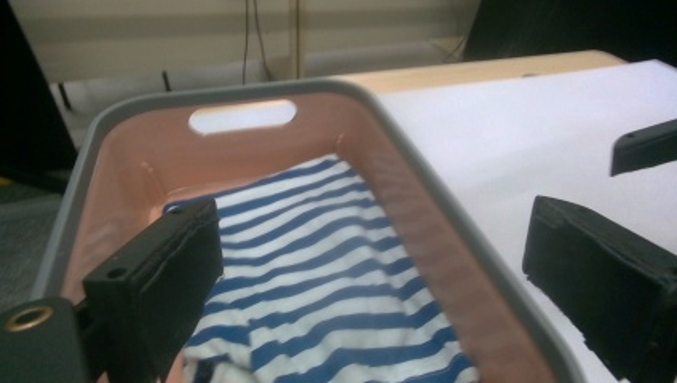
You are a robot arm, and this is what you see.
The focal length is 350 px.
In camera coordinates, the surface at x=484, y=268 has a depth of 6.5 inches.
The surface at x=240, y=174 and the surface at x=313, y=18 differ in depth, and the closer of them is the surface at x=240, y=174.
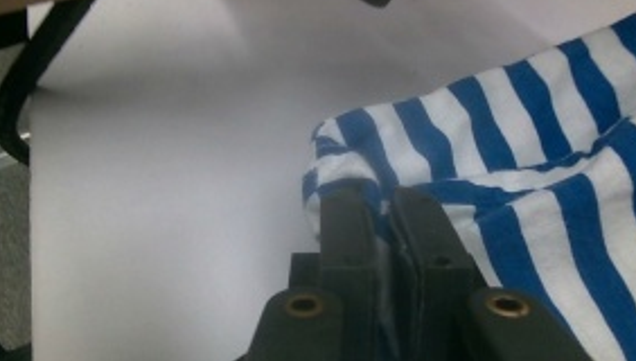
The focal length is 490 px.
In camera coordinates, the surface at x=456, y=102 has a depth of 6.7 inches.
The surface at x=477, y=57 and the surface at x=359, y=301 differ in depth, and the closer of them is the surface at x=359, y=301.
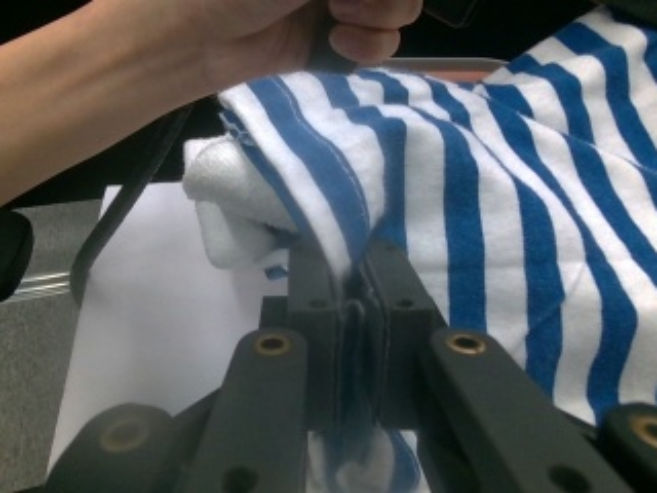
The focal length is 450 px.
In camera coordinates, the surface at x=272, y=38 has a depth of 7.5 inches.
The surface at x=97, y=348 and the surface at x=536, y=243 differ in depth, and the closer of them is the surface at x=536, y=243.
